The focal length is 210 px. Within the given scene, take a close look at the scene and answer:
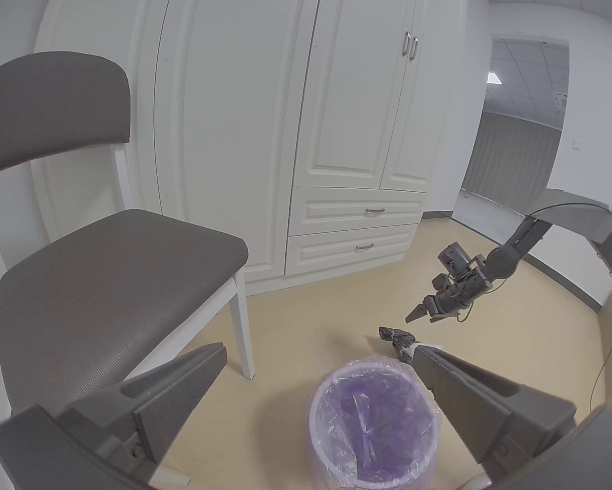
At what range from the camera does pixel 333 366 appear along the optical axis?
23.65 inches

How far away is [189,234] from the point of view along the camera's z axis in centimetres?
33.5

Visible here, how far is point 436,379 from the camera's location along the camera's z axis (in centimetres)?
6.1

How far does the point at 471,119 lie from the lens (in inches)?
67.13

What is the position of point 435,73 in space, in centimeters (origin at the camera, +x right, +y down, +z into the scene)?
(55.9, -76.2, 64.3)

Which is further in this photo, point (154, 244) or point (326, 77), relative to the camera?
point (326, 77)

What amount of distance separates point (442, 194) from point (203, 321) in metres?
2.535

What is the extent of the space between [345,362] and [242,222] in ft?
1.852

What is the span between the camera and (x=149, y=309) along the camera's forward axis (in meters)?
0.189

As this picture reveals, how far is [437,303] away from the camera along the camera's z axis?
371 mm

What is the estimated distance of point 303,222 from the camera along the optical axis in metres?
0.757

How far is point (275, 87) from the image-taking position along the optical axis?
1.606 ft

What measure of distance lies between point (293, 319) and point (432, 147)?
101.3cm

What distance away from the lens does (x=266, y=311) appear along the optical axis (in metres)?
0.774

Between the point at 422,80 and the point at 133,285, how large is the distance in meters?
1.100

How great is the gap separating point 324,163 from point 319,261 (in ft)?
1.340

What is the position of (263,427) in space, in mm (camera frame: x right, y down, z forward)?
(-114, 459, 414)

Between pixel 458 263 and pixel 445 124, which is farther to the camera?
pixel 445 124

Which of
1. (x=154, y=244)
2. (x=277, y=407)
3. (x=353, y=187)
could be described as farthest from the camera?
(x=353, y=187)

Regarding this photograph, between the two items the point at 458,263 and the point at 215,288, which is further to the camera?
the point at 458,263

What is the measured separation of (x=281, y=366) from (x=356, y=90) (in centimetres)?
91.9

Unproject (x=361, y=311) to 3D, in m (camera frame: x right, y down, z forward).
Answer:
(0.228, 0.279, 0.820)

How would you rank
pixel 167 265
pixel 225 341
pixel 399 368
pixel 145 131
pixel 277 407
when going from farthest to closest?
pixel 225 341 → pixel 277 407 → pixel 145 131 → pixel 399 368 → pixel 167 265
